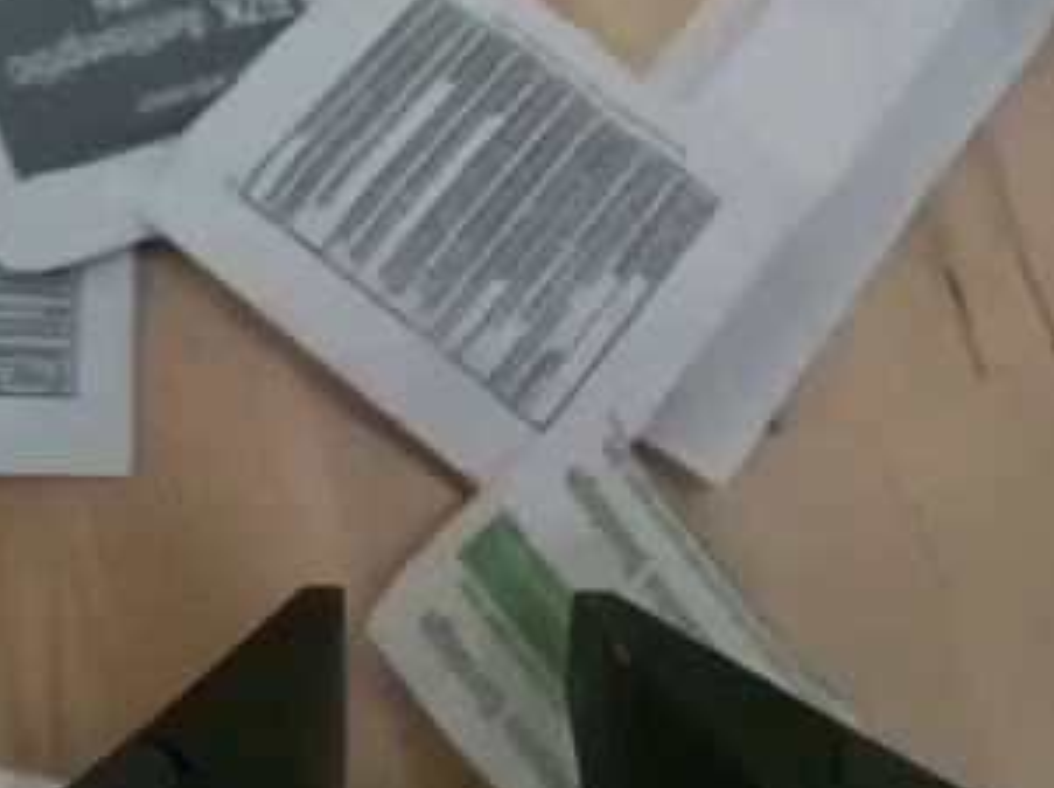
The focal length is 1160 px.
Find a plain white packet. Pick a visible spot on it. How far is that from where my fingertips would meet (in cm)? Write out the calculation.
Where the fingertips would meet: pixel (489, 628), depth ≈ 10.9 cm
Plain white packet: pixel (859, 43), depth ≈ 13.1 cm
Ahead = object depth - fingertip depth = 13.1 - 10.9 = 2.2 cm
Right of the fingertips ≈ 4.4 cm
Down from the fingertips ≈ -6.3 cm
Straight-line distance = √(ahead² + right² + down²) = √(2.2² + 4.4² + (-6.3)²) = 8.0 cm
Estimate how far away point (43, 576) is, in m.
0.11
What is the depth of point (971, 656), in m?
0.12
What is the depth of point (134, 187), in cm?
11.9
